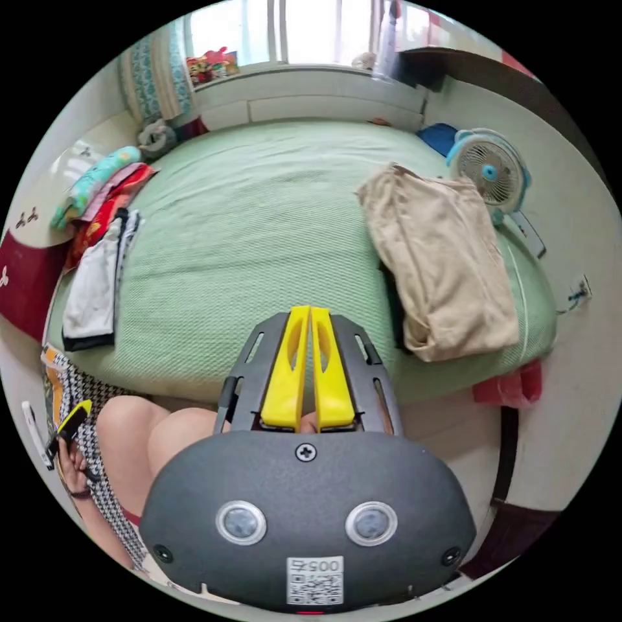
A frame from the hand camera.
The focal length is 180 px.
From the lens, the spot at (236, 324) is about 27.7 centimeters away.
Along the camera's viewing axis, the spot at (367, 297) is 29.3 centimeters out.
Of the spot at (202, 213) and the spot at (322, 464), the one in front from the camera's view is the spot at (322, 464).
In this photo, of the spot at (389, 266) and the spot at (355, 457), the more distant one is the spot at (389, 266).
The spot at (188, 204) sits 40.5 centimeters from the camera.
A string stretched from the spot at (236, 324) to the spot at (188, 204) would measure 44.3 centimeters.
